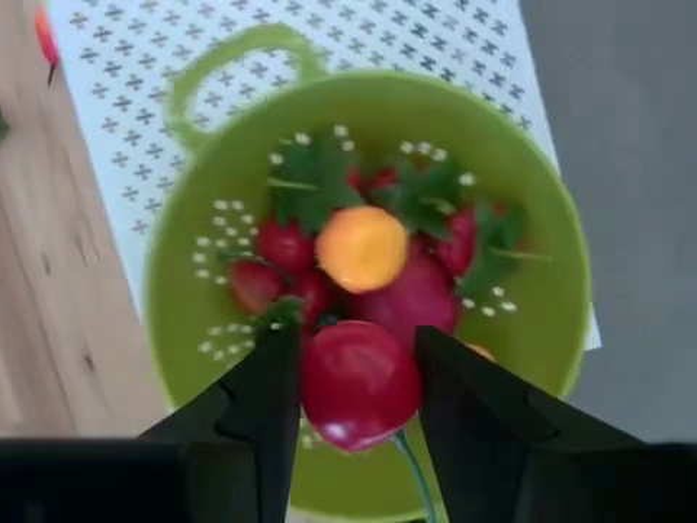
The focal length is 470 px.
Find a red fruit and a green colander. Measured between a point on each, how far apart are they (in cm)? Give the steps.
Red fruit: at (356, 381), depth: about 9.2 cm
Green colander: at (546, 327), depth: about 17.1 cm
Difference in the image plane: about 7.6 cm
Depth difference = 17.1 - 9.2 = 7.9 cm
Distance = sqrt(difference in the image plane^2 + depth difference^2) = sqrt(7.6^2 + 7.9^2) = 11.0 cm
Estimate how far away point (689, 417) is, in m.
1.288
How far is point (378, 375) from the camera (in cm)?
9.3
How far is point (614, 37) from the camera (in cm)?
121.9
